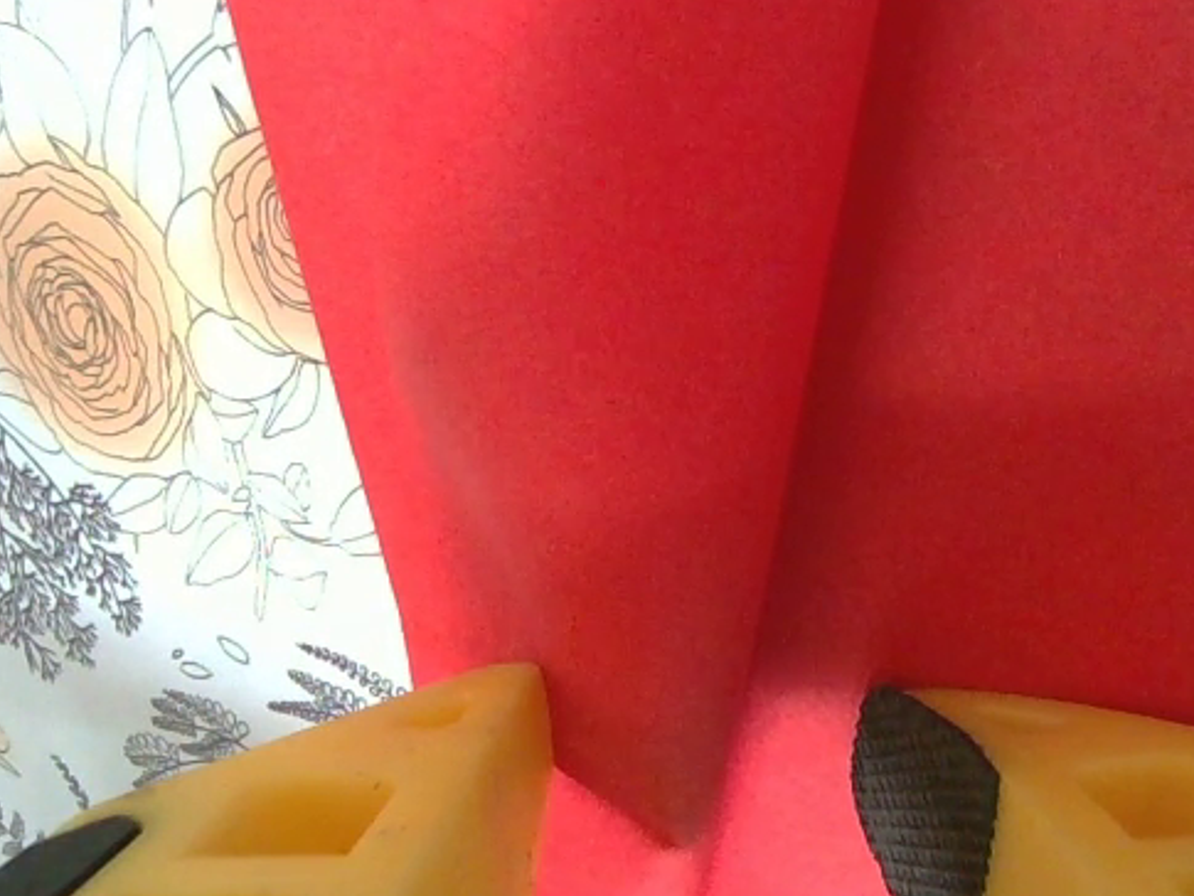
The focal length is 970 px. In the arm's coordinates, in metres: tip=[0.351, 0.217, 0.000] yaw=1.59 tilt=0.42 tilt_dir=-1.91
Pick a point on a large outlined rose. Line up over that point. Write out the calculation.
Large outlined rose: pixel (80, 289)
Spot straight below the gripper: (743, 702)
Gap right in the picture ≈ -0.087 m
Gap up in the picture ≈ 0.035 m
Picture right, in the arm's axes = (cos(yaw), sin(yaw)) = (cos(1.59), sin(1.59)) = (-0.019, 1.000)
Picture up, in the arm's axes = (-sin(yaw), cos(yaw)) = (-1.000, -0.019)
Move = gap right × picture right + gap up × picture up = -0.087 × (-0.019, 1.000) + 0.035 × (-1.000, -0.019) = (-0.033, -0.088) m
Target = tip + move = (0.351, 0.217) + (-0.033, -0.088) = (0.318, 0.129) m
Distance to move = √((-0.033)² + (-0.088)²) = 0.094 m
Lined up to begin with (within 0.02 m)? 0.094 ≥ 0.02, so no
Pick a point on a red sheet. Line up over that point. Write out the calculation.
Red sheet: pixel (840, 171)
Spot straight below the gripper: (743, 702)
Gap right in the picture ≈ 0.010 m
Gap up in the picture ≈ 0.052 m
Picture right, in the arm's axes = (cos(yaw), sin(yaw)) = (cos(1.59), sin(1.59)) = (-0.019, 1.000)
Picture up, in the arm's axes = (-sin(yaw), cos(yaw)) = (-1.000, -0.019)
Move = gap right × picture right + gap up × picture up = 0.010 × (-0.019, 1.000) + 0.052 × (-1.000, -0.019) = (-0.052, 0.009) m
Target = tip + move = (0.351, 0.217) + (-0.052, 0.009) = (0.299, 0.226) m
Distance to move = √((-0.052)² + 0.009²) = 0.053 m
Lined up to begin with (within 0.02 m)? 0.053 ≥ 0.02, so no
